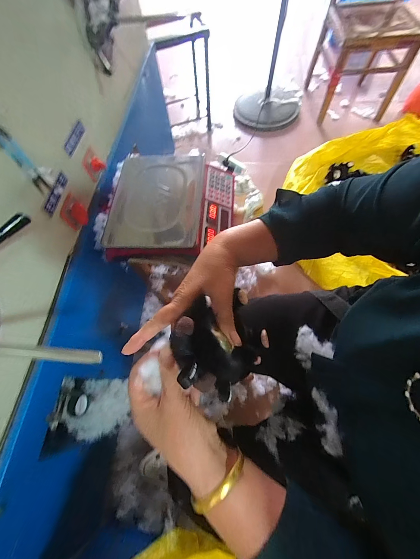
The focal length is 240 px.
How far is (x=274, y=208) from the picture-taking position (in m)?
0.317

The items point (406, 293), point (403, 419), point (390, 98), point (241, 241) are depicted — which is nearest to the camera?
point (403, 419)

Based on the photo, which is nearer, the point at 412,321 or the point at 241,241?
the point at 412,321

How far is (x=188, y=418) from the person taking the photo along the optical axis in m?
0.228

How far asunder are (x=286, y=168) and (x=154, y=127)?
2.515 ft

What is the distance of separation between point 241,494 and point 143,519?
2.378ft

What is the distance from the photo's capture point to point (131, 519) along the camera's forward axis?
2.302 feet

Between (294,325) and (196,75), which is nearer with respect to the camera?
(294,325)

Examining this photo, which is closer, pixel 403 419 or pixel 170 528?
pixel 403 419

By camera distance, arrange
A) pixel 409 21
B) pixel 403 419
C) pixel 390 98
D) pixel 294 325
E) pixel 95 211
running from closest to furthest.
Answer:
pixel 403 419
pixel 294 325
pixel 95 211
pixel 409 21
pixel 390 98

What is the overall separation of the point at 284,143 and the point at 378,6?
2.625 feet

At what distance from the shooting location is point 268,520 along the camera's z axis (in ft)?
0.694

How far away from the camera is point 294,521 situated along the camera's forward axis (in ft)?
0.710

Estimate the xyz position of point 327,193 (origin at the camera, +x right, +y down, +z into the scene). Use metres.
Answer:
(0.162, -0.118, 0.326)

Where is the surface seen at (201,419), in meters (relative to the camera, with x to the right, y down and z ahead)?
(-0.009, 0.141, 0.238)

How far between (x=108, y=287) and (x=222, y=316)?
573 millimetres

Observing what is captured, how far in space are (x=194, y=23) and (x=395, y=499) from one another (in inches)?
63.70

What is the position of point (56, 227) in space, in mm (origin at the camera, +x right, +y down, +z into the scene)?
(-319, -109, 491)

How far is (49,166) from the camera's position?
0.458 meters

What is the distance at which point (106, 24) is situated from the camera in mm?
540

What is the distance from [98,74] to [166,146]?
84.2 cm

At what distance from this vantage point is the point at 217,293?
26.8 cm

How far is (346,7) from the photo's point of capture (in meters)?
1.241
